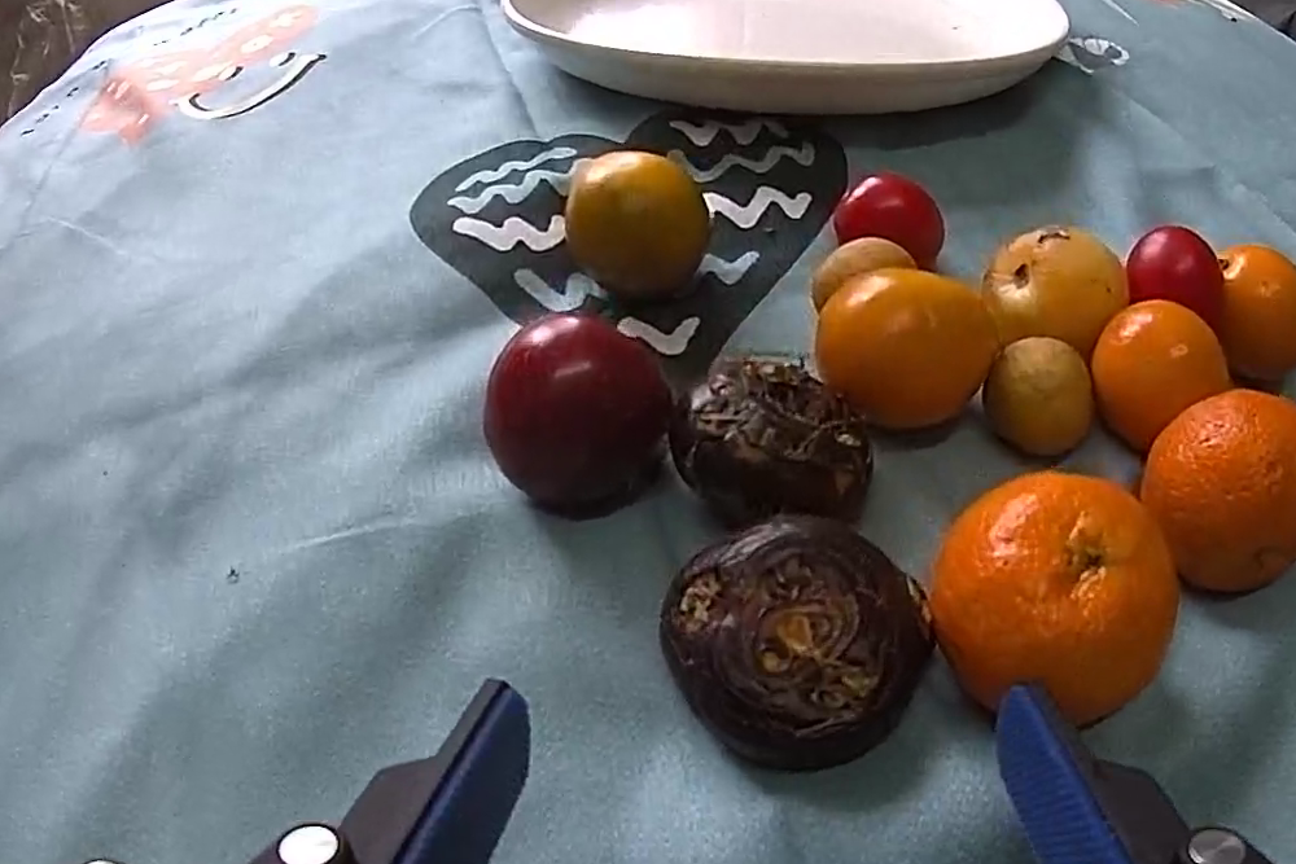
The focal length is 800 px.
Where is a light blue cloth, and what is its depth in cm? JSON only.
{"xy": [160, 539], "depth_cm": 15.1}
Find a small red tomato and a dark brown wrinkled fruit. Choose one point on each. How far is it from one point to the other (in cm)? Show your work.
Small red tomato: pixel (887, 206), depth ≈ 20.6 cm
Dark brown wrinkled fruit: pixel (793, 632), depth ≈ 12.8 cm
Difference in the image plane ≈ 10.3 cm
Depth difference = 20.6 - 12.8 = 7.8 cm
Distance = sqrt(difference in the image plane^2 + depth difference^2) = sqrt(10.3^2 + 7.8^2) = 12.9 cm
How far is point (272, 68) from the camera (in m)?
0.297
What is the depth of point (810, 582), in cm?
13.2
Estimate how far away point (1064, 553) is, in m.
0.122
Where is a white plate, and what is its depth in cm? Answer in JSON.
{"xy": [721, 13], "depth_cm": 33.6}
